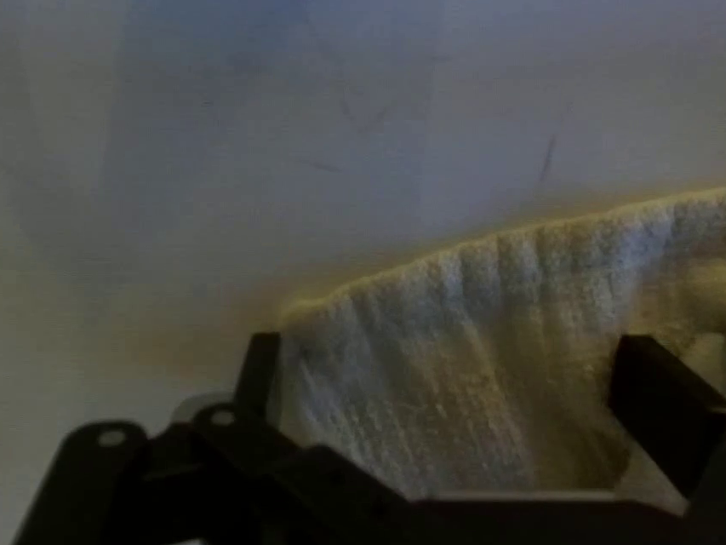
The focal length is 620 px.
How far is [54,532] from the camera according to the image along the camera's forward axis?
0.275 feet

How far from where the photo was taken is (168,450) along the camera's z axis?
11.1 centimetres

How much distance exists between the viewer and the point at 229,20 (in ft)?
0.480

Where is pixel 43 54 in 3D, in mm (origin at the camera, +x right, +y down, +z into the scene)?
(-77, -52, 146)

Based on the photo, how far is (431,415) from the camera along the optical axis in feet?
0.555

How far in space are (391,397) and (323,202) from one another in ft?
0.181

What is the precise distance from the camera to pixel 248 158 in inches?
6.06

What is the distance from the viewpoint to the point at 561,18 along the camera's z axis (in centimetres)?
15.0

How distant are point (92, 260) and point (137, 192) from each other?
0.86 inches

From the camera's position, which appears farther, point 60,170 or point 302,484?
point 60,170

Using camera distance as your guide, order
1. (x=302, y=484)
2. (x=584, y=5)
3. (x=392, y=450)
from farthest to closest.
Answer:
1. (x=392, y=450)
2. (x=584, y=5)
3. (x=302, y=484)

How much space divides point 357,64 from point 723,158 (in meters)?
0.094

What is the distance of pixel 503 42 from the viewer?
15.1 cm

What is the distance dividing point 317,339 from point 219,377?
3.0 cm

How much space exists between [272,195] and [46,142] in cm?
5.7

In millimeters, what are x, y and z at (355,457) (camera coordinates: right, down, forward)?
(-2, 50, 170)

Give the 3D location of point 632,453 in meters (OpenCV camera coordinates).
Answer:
(0.070, 0.047, 0.166)

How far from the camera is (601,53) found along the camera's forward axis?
0.153 metres

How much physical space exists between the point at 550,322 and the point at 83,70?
0.430 feet

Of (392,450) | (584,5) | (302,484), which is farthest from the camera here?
(392,450)

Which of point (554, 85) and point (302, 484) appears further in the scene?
point (554, 85)

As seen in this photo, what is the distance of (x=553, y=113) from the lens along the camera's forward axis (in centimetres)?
15.5

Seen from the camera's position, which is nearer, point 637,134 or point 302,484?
point 302,484
